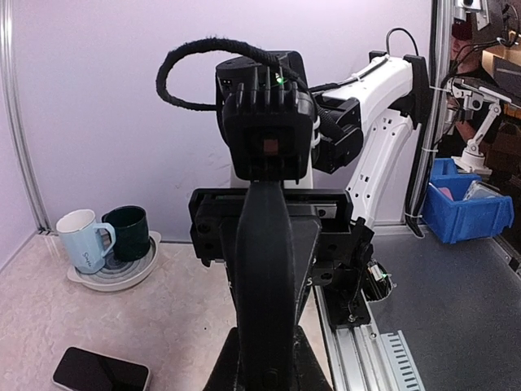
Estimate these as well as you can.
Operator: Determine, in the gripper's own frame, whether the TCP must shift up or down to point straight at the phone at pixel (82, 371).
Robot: Down
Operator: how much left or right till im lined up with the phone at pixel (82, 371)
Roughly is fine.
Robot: 257 mm left
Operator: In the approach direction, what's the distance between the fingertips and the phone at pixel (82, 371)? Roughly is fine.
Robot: Approximately 101 mm
